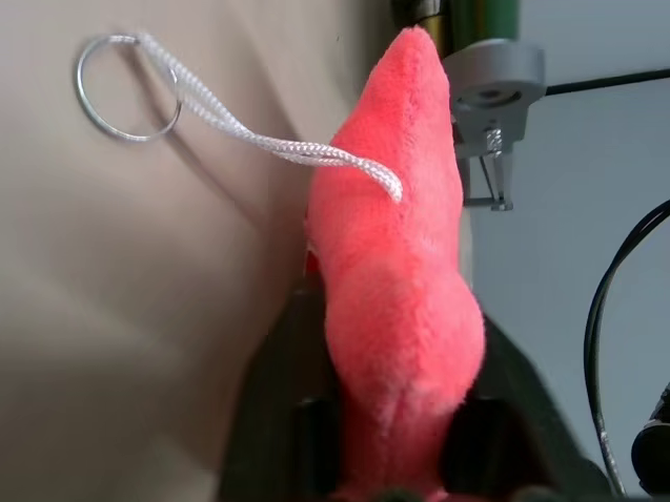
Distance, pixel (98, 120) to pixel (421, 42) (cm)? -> 7.7
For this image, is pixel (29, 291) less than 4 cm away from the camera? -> no
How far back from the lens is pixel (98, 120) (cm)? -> 6.9
